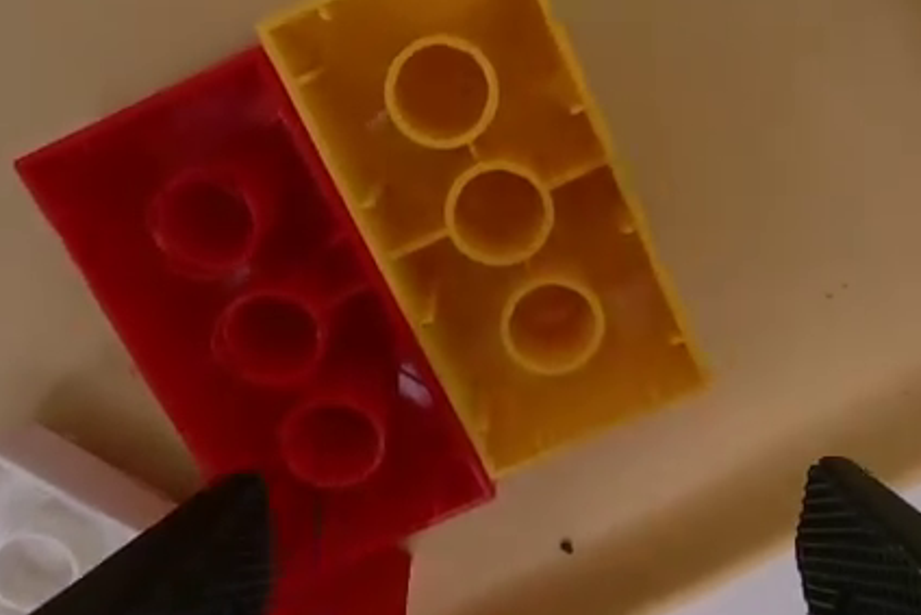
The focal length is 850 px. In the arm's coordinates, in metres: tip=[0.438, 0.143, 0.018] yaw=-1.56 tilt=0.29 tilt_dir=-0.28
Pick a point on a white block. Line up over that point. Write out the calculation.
White block: pixel (31, 509)
Where the gripper would land: (528, 439)
Offset right in the picture ≈ -0.071 m
Offset up in the picture ≈ -0.014 m
Picture right, in the arm's axes = (cos(yaw), sin(yaw)) = (cos(-1.56), sin(-1.56)) = (0.011, -1.000)
Picture up, in the arm's axes = (-sin(yaw), cos(yaw)) = (1.000, 0.011)
Move = offset right × picture right + offset up × picture up = -0.071 × (0.011, -1.000) + (-0.014) × (1.000, 0.011) = (-0.015, 0.071) m
Target = tip + move = (0.438, 0.143) + (-0.015, 0.071) = (0.423, 0.214) m
Distance to move = √((-0.015)² + 0.071²) = 0.073 m
Lined up before the move (within 0.02 m)? 0.073 ≥ 0.02, so no
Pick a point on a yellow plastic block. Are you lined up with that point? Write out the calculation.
Yellow plastic block: pixel (433, 77)
Where the gripper would land: (528, 439)
Offset right in the picture ≈ -0.011 m
Offset up in the picture ≈ 0.047 m
Picture right, in the arm's axes = (cos(yaw), sin(yaw)) = (cos(-1.56), sin(-1.56)) = (0.011, -1.000)
Picture up, in the arm's axes = (-sin(yaw), cos(yaw)) = (1.000, 0.011)
Move = offset right × picture right + offset up × picture up = -0.011 × (0.011, -1.000) + 0.047 × (1.000, 0.011) = (0.047, 0.012) m
Target = tip + move = (0.438, 0.143) + (0.047, 0.012) = (0.485, 0.155) m
Distance to move = √(0.047² + 0.012²) = 0.049 m
Lined up (within 0.02 m)? 0.049 ≥ 0.02, so no
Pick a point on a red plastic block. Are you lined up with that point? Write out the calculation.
Red plastic block: pixel (224, 261)
Where the gripper would land: (528, 439)
Offset right in the picture ≈ -0.038 m
Offset up in the picture ≈ 0.024 m
Picture right, in the arm's axes = (cos(yaw), sin(yaw)) = (cos(-1.56), sin(-1.56)) = (0.011, -1.000)
Picture up, in the arm's axes = (-sin(yaw), cos(yaw)) = (1.000, 0.011)
Move = offset right × picture right + offset up × picture up = -0.038 × (0.011, -1.000) + 0.024 × (1.000, 0.011) = (0.024, 0.038) m
Target = tip + move = (0.438, 0.143) + (0.024, 0.038) = (0.462, 0.181) m
Distance to move = √(0.024² + 0.038²) = 0.045 m
Lined up (within 0.02 m)? 0.045 ≥ 0.02, so no
